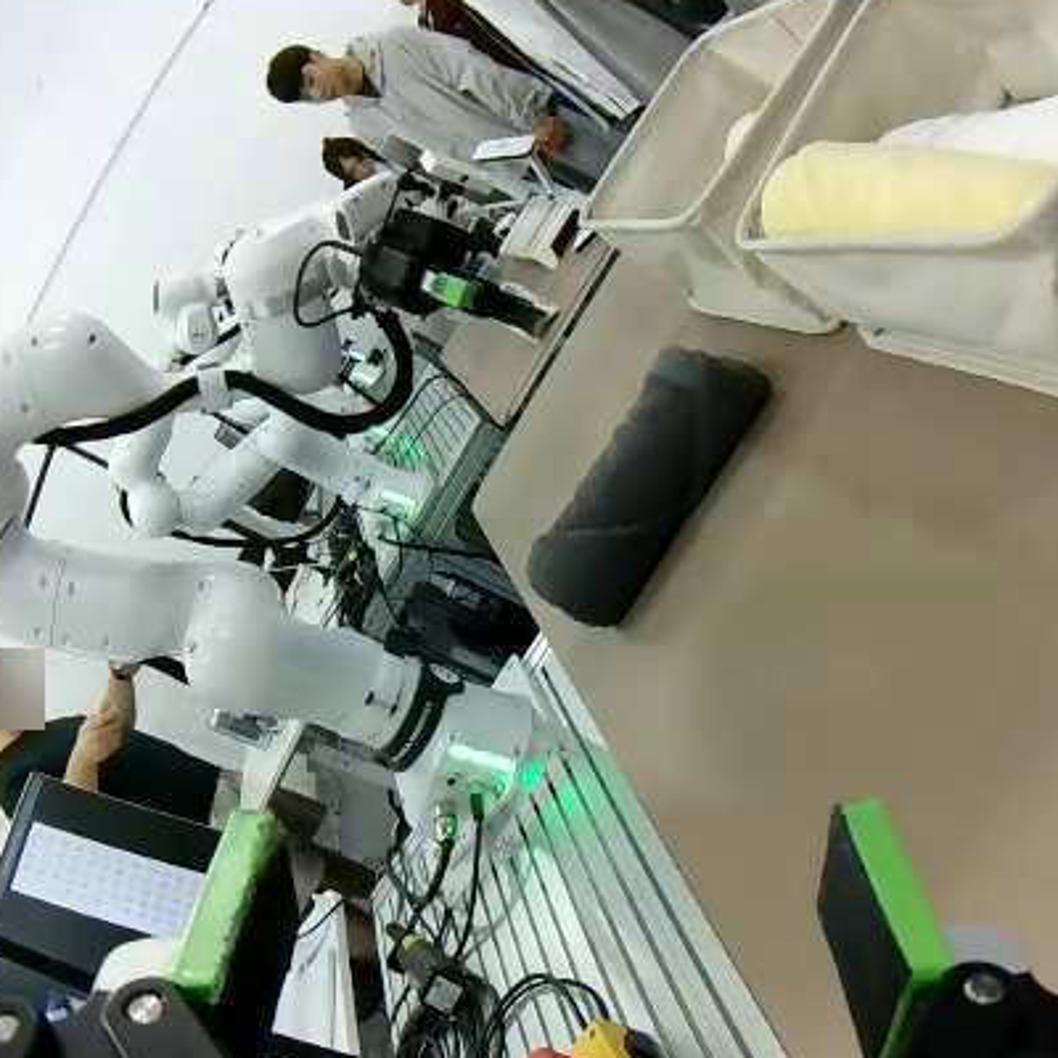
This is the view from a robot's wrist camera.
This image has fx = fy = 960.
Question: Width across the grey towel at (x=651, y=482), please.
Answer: Around 8.1 cm

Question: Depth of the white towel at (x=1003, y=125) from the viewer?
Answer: Around 42.4 cm

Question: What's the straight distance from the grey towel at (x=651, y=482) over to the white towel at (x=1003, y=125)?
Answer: Around 33.6 cm

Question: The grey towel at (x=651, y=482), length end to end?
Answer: Around 21.3 cm

